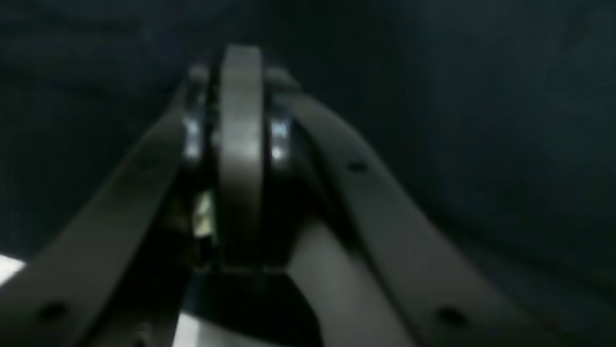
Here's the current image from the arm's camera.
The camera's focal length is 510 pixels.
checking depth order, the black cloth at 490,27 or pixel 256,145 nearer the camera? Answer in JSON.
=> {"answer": "pixel 256,145"}
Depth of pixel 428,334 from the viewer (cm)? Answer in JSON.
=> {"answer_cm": 5.8}
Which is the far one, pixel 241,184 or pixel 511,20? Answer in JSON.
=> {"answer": "pixel 511,20"}
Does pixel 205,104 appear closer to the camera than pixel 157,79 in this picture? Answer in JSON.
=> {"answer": true}
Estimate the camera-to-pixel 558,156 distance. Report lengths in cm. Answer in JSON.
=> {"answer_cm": 17.4}
